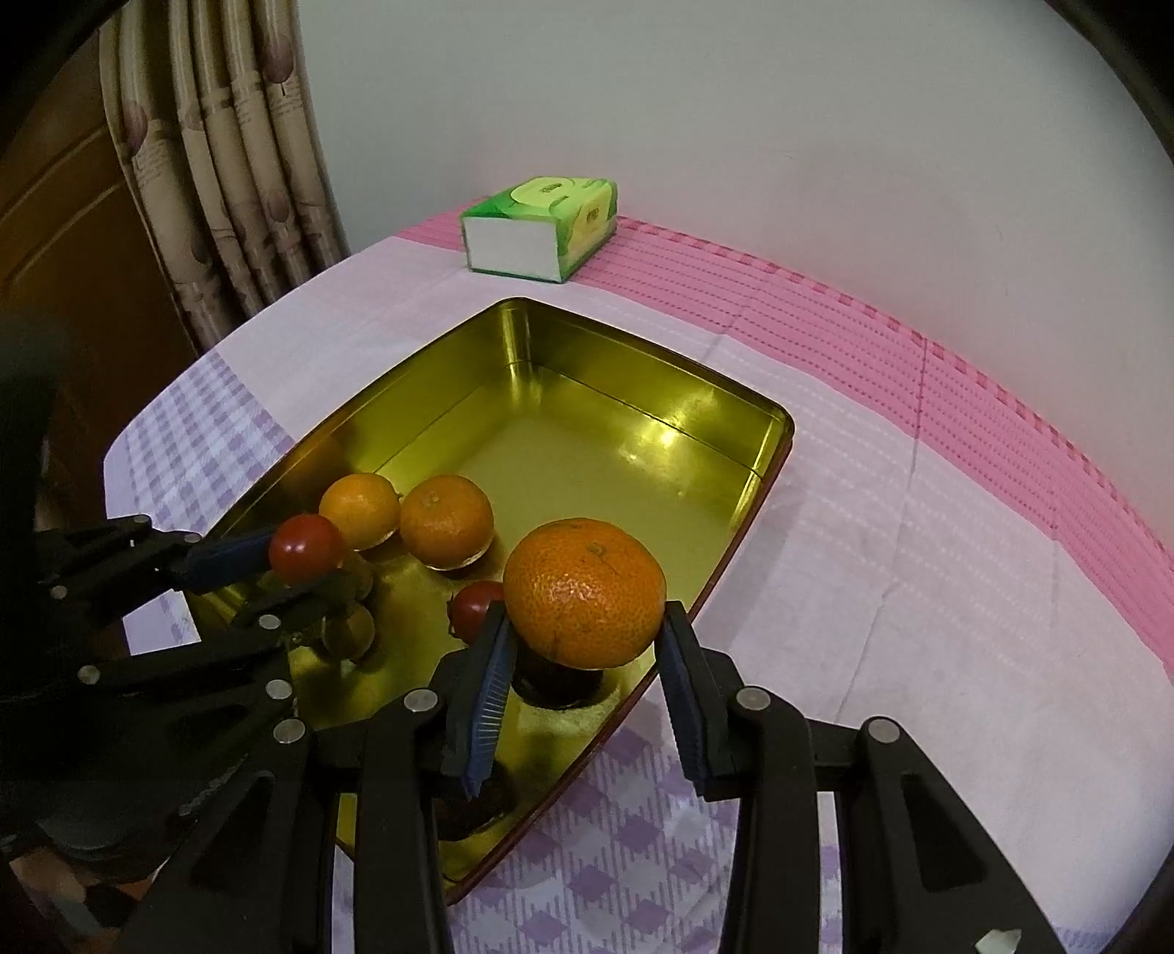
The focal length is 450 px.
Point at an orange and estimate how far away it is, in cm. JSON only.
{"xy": [585, 588], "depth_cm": 10.2}
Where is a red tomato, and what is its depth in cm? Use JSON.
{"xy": [307, 548], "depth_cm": 14.2}
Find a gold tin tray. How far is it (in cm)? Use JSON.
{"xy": [564, 415], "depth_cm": 24.9}
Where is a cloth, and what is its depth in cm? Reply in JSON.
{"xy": [939, 568], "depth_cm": 18.8}
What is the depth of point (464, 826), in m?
0.116
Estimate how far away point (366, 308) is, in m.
0.339
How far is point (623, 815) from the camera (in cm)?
13.6
